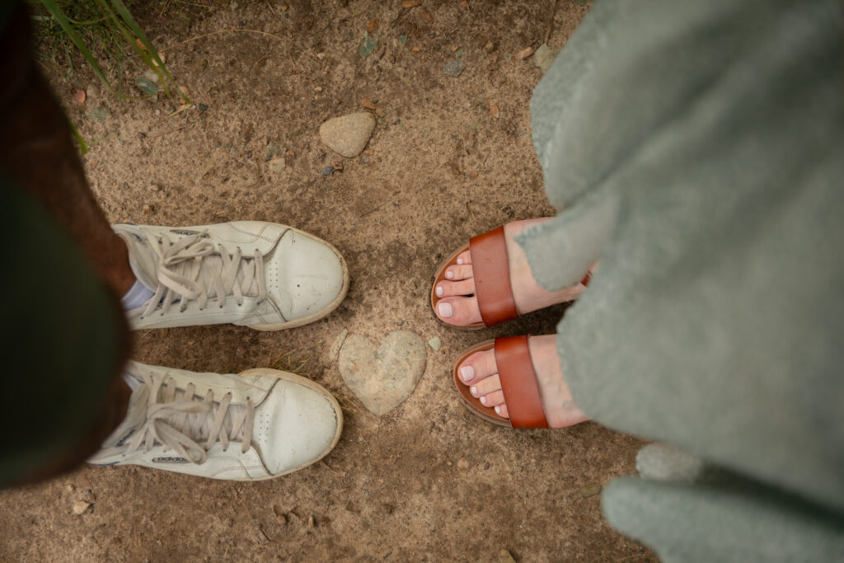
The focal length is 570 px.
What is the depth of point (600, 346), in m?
0.35
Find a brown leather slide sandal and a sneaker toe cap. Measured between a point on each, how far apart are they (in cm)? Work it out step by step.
Brown leather slide sandal: at (486, 279), depth ≈ 59.0 cm
Sneaker toe cap: at (294, 426), depth ≈ 60.2 cm
Gap in the image plane ≈ 25.5 cm
Depth gap = 60.2 - 59.0 = 1.2 cm
Total distance = √(gap in the image plane² + depth gap²) = √(25.5² + 1.2²) = 25.5 cm
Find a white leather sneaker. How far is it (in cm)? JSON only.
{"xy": [224, 424], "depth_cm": 58.9}
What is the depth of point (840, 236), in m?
0.29
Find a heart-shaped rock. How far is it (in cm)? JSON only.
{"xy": [382, 368], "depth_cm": 64.2}
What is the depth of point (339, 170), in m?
0.66
